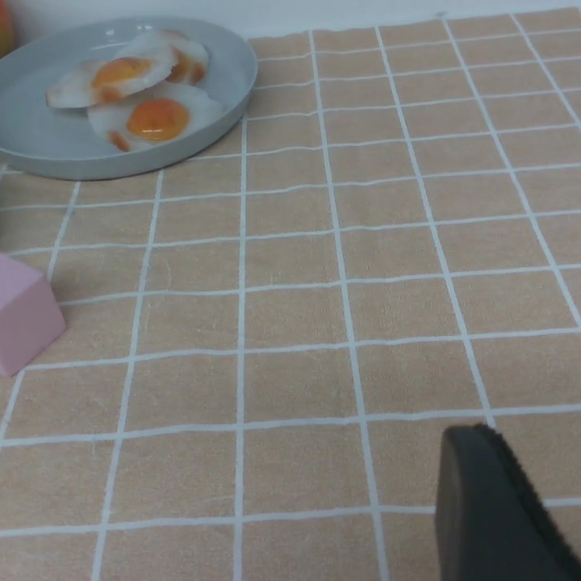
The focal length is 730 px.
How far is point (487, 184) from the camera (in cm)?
38.7
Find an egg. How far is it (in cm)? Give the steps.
Position in the image: (148, 119)
Edges: (98, 134), (211, 97)
Size in the image = √((211 - 98)² + (134 - 97)²) = 119 px
True size ≈ 7.4 cm
Depth = focal length · true size / size in the image = 730 · 7.4 / 119 = 45.4 cm
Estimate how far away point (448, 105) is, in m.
0.447
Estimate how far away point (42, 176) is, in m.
0.428
